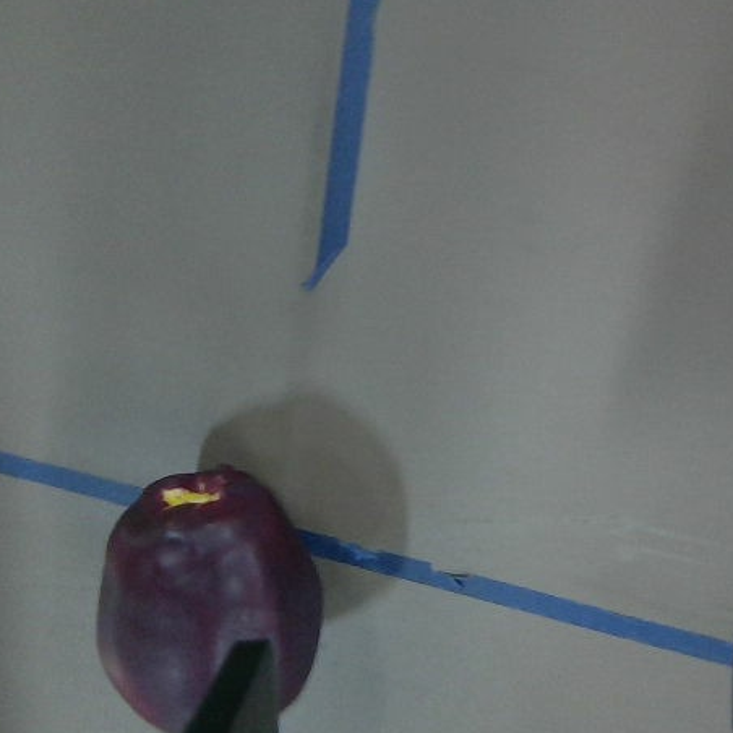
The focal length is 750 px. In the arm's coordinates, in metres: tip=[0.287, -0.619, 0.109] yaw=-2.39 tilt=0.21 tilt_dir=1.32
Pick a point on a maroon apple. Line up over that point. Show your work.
Maroon apple: at (208, 570)
Spot straight below the gripper: (535, 481)
Offset right in the image ≈ -0.106 m
Offset up in the image ≈ -0.021 m
Image right, in the arm's axes = (cos(yaw), sin(yaw)) = (cos(-2.39), sin(-2.39)) = (-0.731, -0.683)
Image up, in the arm's axes = (-sin(yaw), cos(yaw)) = (0.683, -0.731)
Move = offset right · image right + offset up · image up = -0.106 · (-0.731, -0.683) + (-0.021) · (0.683, -0.731) = (0.063, 0.088) m
Goal = tip + move = (0.287, -0.619) + (0.063, 0.088) = (0.350, -0.531) m
Distance to move = √(0.063² + 0.088²) = 0.108 m
Lined up to begin with (within 0.02 m)? 0.108 ≥ 0.02, so no
